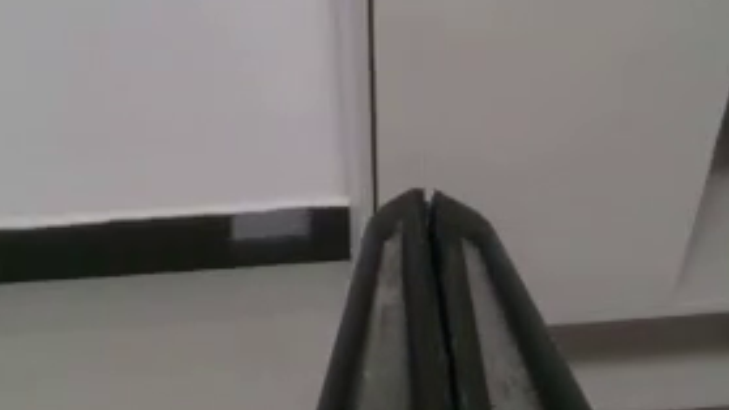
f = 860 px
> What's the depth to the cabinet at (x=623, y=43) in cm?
46.7 cm
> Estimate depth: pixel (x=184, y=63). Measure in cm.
69.5 cm
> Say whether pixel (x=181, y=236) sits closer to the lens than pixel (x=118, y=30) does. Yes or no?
No
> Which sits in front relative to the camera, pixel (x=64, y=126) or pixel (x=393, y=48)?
Pixel (x=393, y=48)
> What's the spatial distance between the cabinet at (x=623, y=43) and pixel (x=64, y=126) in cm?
46.6 cm
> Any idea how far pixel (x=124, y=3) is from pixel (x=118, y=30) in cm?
2.2 cm
